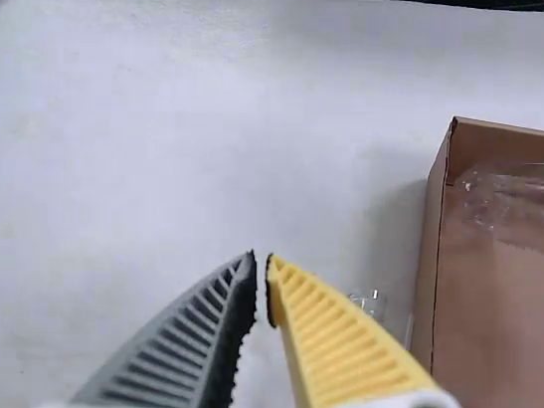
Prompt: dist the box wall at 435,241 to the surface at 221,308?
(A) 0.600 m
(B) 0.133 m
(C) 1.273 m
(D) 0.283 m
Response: B

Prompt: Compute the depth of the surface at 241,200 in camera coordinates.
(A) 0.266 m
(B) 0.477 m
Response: A

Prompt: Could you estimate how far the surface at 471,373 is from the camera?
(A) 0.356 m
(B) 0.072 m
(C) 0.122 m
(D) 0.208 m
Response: D

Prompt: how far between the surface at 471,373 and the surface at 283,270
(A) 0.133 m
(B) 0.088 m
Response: A

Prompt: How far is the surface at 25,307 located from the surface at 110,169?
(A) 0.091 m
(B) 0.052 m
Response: A

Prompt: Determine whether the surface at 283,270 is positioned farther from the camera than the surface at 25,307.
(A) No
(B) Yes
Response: A

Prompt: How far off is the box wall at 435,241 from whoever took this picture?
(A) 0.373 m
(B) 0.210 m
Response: B

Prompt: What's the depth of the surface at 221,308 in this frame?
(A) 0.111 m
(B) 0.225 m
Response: A

